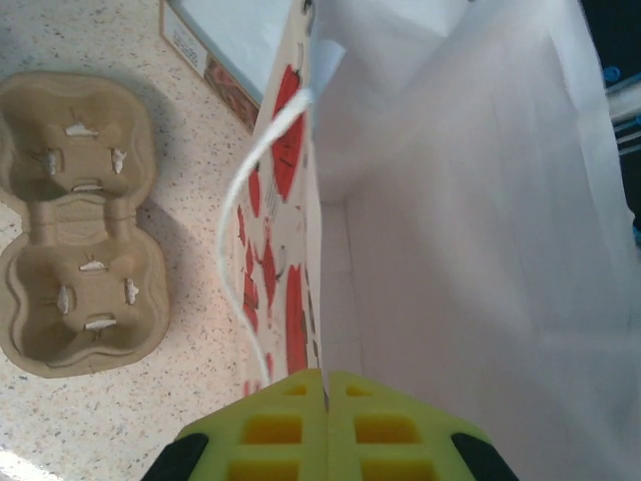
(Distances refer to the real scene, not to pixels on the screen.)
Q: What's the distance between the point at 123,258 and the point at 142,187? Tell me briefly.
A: Just about 5.9 cm.
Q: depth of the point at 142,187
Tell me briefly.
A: The point at 142,187 sits about 29.2 cm away.
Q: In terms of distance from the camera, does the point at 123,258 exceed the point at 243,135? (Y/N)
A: N
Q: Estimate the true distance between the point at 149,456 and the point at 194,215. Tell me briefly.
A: I get 19.9 cm.
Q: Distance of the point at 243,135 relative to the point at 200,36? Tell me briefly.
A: approx 9.0 cm
